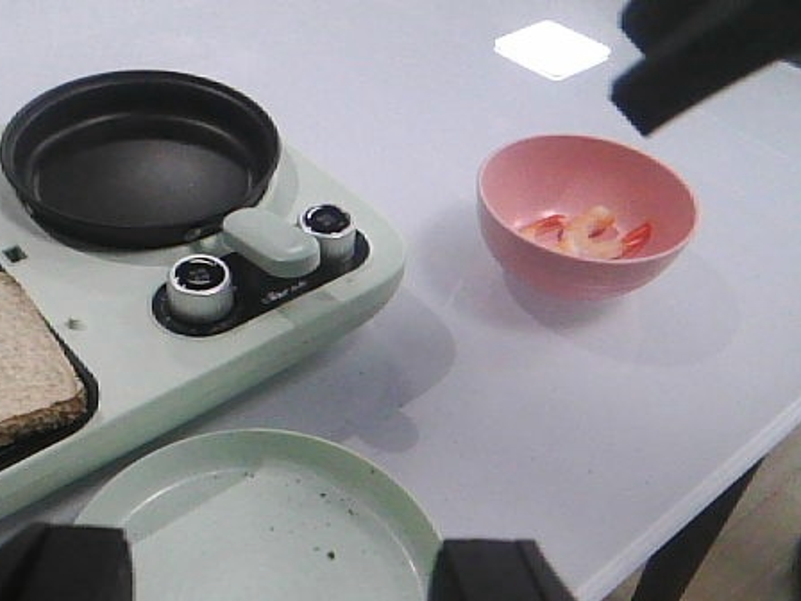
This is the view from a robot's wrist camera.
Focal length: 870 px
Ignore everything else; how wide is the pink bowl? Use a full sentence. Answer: The span of the pink bowl from edge to edge is 13.4 cm.
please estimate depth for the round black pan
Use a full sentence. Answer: From the lens, the round black pan is about 55.7 cm away.
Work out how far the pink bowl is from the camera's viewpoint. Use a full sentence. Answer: The distance between the lens and the pink bowl is 59.8 cm.
